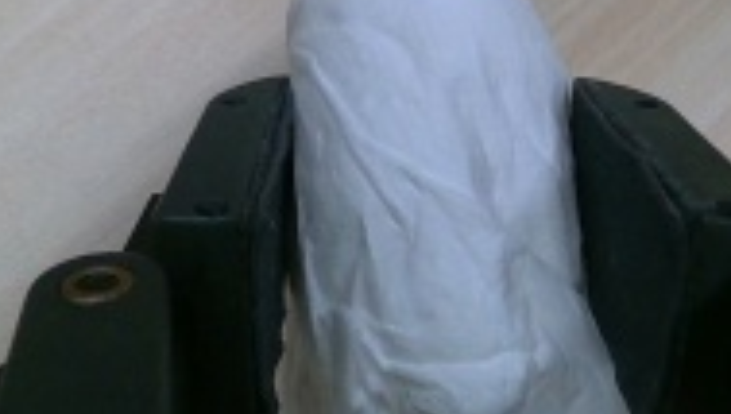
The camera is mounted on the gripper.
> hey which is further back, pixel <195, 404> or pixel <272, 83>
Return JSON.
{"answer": "pixel <272, 83>"}
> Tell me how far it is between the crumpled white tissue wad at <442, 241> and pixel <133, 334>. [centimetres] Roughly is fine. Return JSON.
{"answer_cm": 4}
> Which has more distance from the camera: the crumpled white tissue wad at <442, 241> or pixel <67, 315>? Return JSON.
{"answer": "crumpled white tissue wad at <442, 241>"}
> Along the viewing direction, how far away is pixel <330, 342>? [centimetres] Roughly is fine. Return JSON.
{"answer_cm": 9}
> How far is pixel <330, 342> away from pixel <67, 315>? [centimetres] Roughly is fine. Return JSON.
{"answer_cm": 3}
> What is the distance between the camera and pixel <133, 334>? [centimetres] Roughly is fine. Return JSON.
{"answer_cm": 7}
